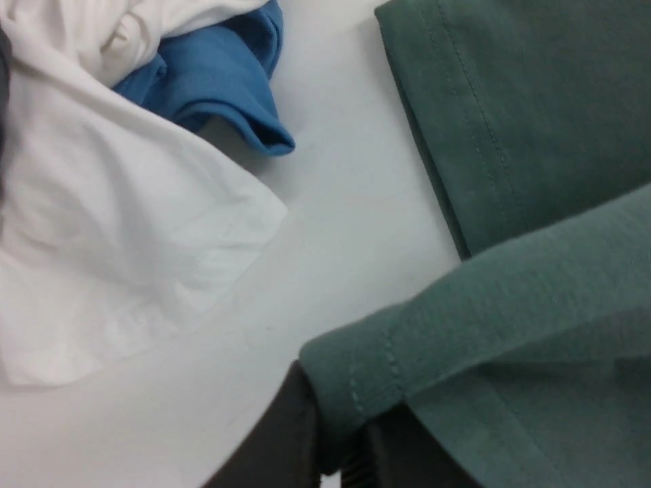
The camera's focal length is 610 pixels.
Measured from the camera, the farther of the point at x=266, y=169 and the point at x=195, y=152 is the point at x=266, y=169.
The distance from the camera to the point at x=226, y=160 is 21.5cm.
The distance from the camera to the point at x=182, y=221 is 21.5cm.
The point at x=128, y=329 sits 25.2cm from the camera.
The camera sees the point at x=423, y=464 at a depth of 7.9cm.
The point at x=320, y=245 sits 23.0cm from the camera.
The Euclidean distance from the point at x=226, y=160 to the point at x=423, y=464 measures 15.5cm.
